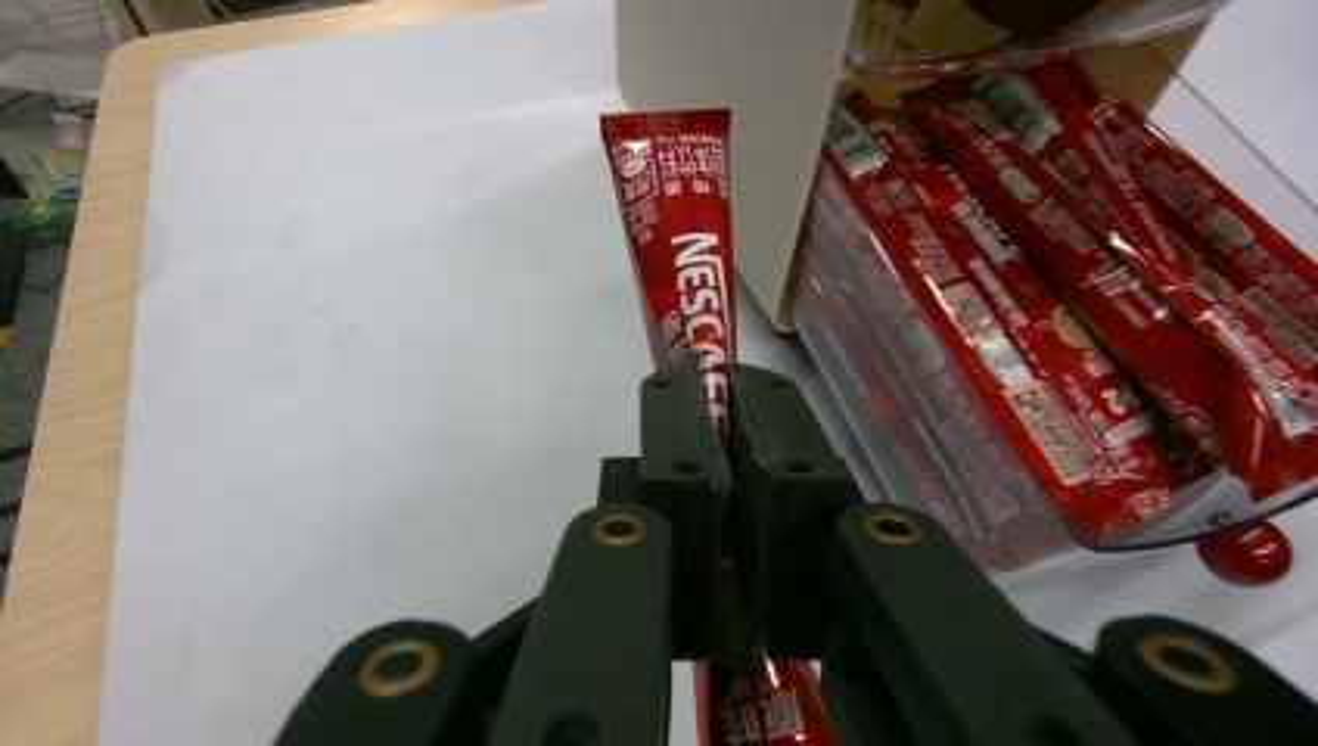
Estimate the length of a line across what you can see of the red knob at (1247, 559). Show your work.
Physical span ≈ 1.3 cm
Edge pixels: (1239, 528), (1255, 585)
Apparent span = √((1255 − 1239)² + (585 − 528)²) = 59 px
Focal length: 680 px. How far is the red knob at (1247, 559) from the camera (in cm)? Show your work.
Depth = focal length × physical span ÷ apparent span = 680 × 1.3 ÷ 59 = 15.0 cm
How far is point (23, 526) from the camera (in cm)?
20.7
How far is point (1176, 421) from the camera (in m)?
0.17
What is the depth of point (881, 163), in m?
0.19
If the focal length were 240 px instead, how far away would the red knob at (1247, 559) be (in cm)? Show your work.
Depth = focal length × physical span ÷ apparent span = 240 × 1.3 ÷ 59 = 5.3 cm
